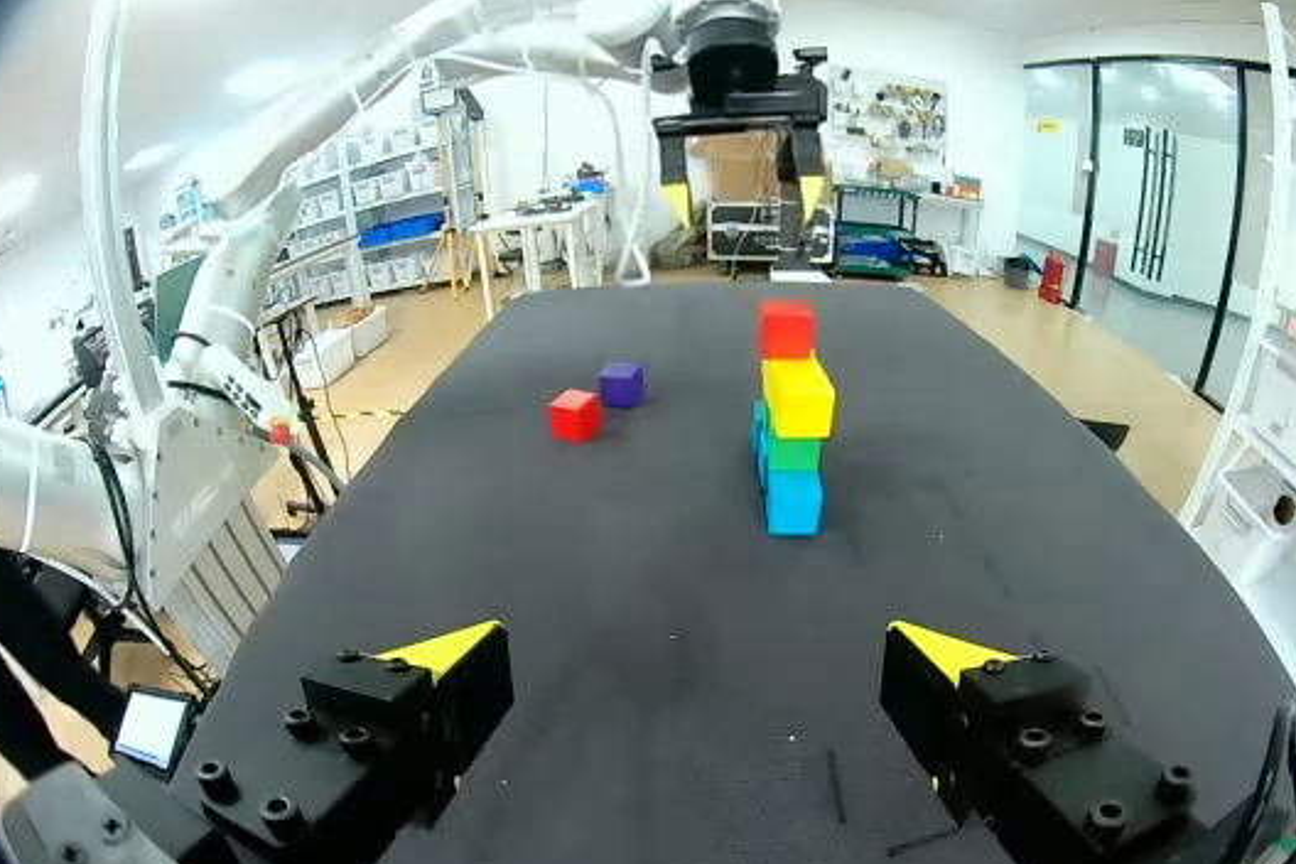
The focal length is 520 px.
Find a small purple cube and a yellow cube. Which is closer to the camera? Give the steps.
Small purple cube: pixel (619, 379), depth ≈ 44.1 cm
Yellow cube: pixel (801, 393), depth ≈ 28.3 cm
Compare the depths: 28.3 < 44.1
Closer to the camera: yellow cube
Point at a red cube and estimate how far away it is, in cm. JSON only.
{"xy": [570, 411], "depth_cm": 39.3}
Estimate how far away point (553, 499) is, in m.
0.343
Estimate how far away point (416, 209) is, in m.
3.785
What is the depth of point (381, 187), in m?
3.502
